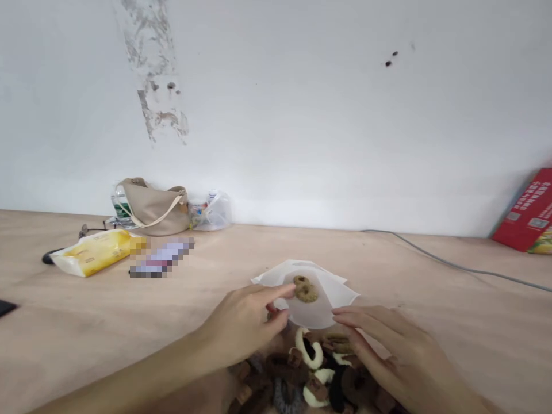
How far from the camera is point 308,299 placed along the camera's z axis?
0.795 feet

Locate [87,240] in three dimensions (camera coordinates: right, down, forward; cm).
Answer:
(-43.5, 10.3, 38.4)

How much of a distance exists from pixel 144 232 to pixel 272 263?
17.36 inches

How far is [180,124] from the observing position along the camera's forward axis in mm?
541

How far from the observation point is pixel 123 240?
1.444 feet

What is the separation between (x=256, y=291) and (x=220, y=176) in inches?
19.60

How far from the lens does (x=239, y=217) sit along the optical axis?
65.9 centimetres

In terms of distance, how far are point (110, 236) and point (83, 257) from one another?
3.13 inches

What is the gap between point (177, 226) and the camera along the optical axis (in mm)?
576

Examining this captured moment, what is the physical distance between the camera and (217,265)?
415mm

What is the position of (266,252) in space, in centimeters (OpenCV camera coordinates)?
(-2.6, 16.1, 47.7)

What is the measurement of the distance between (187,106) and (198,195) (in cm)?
35.8

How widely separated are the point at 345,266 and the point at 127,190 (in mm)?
652

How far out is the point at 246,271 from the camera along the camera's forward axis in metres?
0.40

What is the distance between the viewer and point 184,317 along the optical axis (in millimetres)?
287

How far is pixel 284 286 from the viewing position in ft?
0.76

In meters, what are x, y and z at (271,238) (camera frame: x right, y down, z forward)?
(-0.017, 0.128, 0.557)

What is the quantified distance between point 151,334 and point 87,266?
25.8 centimetres
